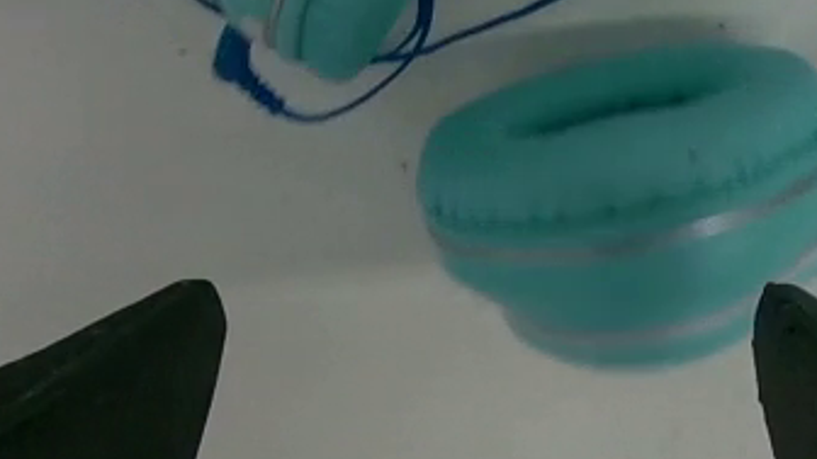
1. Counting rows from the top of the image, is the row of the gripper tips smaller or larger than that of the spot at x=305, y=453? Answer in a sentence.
The row number is smaller for the gripper tips.
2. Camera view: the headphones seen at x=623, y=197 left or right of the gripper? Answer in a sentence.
Compared with the jaws, the headphones seen at x=623, y=197 are off to the right.
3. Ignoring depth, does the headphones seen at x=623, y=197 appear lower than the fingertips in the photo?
No.
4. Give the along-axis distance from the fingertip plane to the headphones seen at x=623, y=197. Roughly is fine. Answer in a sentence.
Looking down the gripper's axis, the fingertips are behind the headphones seen at x=623, y=197 by 31 millimeters.
